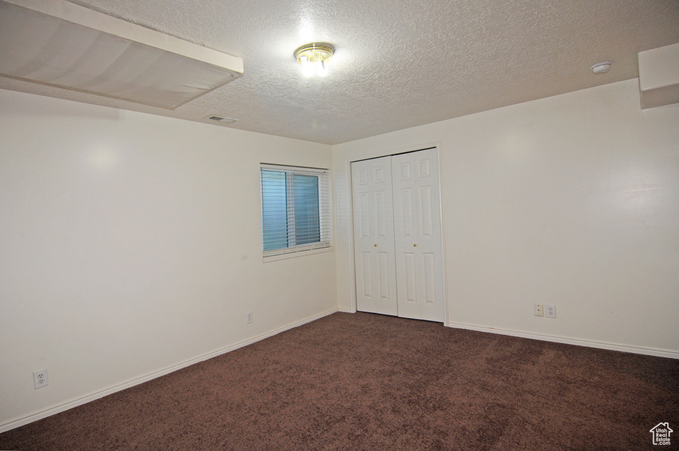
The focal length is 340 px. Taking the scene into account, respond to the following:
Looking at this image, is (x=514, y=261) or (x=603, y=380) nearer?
(x=603, y=380)

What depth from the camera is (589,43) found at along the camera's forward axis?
2225 mm

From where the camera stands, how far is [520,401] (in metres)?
2.34

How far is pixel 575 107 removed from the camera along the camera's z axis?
3143mm

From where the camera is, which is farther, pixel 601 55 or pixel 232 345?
pixel 232 345

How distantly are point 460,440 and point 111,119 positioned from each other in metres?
3.46

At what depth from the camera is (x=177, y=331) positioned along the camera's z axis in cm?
320

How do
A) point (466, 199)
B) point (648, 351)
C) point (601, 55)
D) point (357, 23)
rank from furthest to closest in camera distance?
point (466, 199), point (648, 351), point (601, 55), point (357, 23)

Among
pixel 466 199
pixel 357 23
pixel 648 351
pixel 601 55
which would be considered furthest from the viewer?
pixel 466 199

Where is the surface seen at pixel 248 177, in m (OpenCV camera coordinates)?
(-1.02, -0.54, 3.87)

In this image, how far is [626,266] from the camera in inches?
117

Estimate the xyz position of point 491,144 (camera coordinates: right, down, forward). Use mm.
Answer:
(1595, -855, 3615)

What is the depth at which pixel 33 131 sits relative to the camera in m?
2.48

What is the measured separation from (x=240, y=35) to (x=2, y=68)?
133cm

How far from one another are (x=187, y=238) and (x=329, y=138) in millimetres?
2186

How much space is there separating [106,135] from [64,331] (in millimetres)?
1556

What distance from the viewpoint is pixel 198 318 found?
132 inches

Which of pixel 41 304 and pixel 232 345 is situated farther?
pixel 232 345

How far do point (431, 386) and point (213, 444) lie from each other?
1.55 m

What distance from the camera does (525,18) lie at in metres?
1.90

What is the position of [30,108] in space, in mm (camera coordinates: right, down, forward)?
(-2224, -843, 2475)

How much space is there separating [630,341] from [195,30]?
4.04 m

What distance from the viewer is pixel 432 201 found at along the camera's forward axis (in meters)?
4.10
